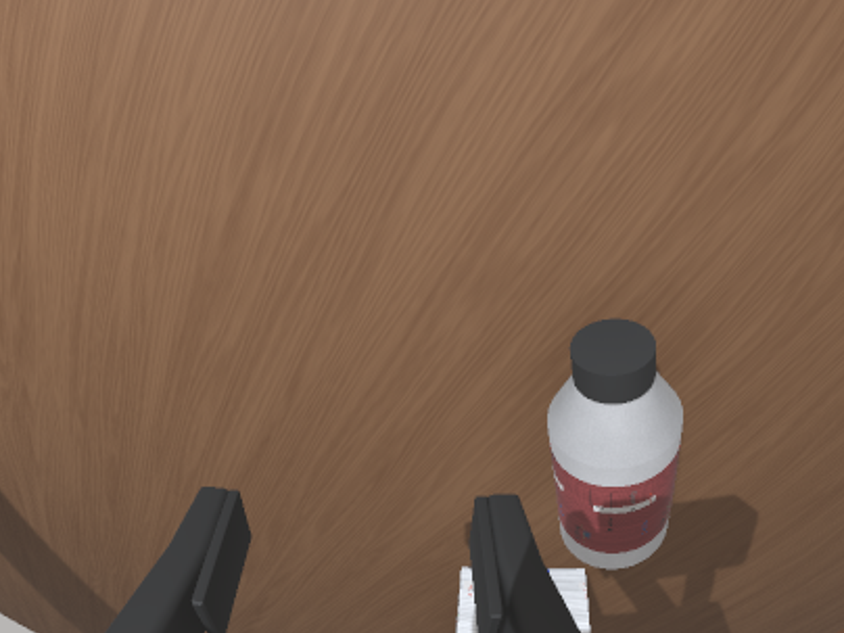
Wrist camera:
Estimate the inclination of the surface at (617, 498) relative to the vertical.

83°

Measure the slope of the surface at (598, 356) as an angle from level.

90°

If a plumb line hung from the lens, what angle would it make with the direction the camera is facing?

35°

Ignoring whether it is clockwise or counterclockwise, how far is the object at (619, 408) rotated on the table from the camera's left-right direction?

75°

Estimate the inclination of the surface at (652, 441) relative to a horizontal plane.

40°

